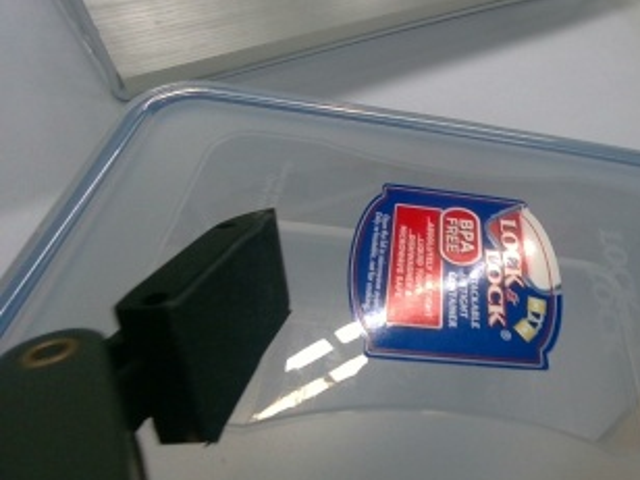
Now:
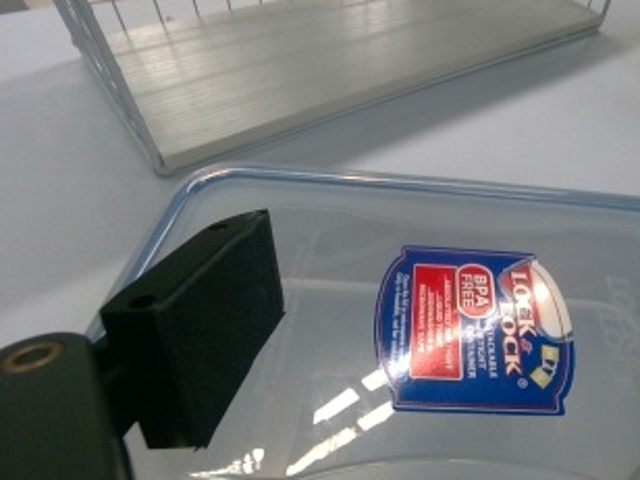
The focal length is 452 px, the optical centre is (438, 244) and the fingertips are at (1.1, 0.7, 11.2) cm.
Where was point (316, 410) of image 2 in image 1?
[287, 358]
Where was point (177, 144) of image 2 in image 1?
[139, 65]
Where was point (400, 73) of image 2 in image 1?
[390, 8]
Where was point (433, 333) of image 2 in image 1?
[412, 278]
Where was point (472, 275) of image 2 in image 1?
[458, 219]
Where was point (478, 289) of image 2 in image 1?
[464, 235]
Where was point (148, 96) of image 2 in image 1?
[105, 9]
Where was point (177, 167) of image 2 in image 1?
[138, 89]
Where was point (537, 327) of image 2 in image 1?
[524, 277]
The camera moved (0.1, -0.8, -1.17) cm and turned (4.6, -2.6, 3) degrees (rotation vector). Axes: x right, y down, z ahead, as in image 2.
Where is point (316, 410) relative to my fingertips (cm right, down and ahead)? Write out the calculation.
Match in image 1: (287, 358)
Lens distortion: small
Corrected for the turn = (287, 358) rotated by (-4.6, 2.6, -3) degrees = (313, 403)
Shift in y = 403 - 410 = -7 px, too small to triangulate
Depth by eye: about 17.2 cm
Right of the camera = (x - centre x) * depth / focal length = (316 - 438) * 17.2 / 452 = -4.6 cm
Down from the camera = (y - centre y) * depth / focal length = (410 - 244) * 17.2 / 452 = 6.3 cm
From the fingertips = (right, down, depth) - fingertips = (-4.6, 6.3, 17.2) - (1.1, 0.7, 11.2) = (-5.7, 5.6, 6.0) cm
Is that point where the fingertips would close? no
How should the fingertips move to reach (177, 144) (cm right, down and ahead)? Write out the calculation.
Match in image 1: (139, 65)
Lens distortion: small
Corrected for the turn = (139, 65) rotated by (-4.6, 2.6, -3) degrees = (167, 124)
Shift in y = 124 - 144 = -20 px
Pixels from centre = 124 - 244 = -120 px
Depth = (focal length * move down - pixels from centre * move ahead) / shift = (452 * (-0.8) - (-120) * (-1.17)) / (-20) = (-361.6 - 140.4) / (-20) = -502 / (-20) = 25.1 cm
Right of the camera = (x - centre x) * depth / focal length = (177 - 438) * 25.1 / 452 = -14.5 cm
Down from the camera = (y - centre y) * depth / focal length = (144 - 244) * 25.1 / 452 = -5.6 cm
From the fingertips = (right, down, depth) - fingertips = (-14.5, -5.6, 25.1) - (1.1, 0.7, 11.2) = (-15.6, -6.3, 13.9) cm
Is that point where the fingertips would close? no
